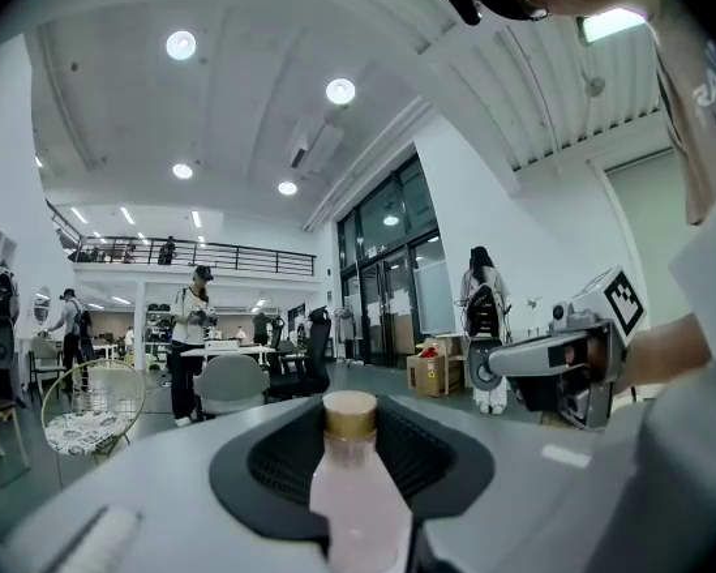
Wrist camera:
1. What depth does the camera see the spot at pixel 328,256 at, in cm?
around 602.5cm
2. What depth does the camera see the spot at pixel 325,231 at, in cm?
around 629.1cm
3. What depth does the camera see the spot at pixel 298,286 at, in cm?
around 605.6cm
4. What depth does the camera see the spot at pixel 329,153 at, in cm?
around 445.8cm
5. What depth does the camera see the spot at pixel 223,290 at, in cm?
around 491.2cm
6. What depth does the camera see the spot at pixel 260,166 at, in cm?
around 481.9cm
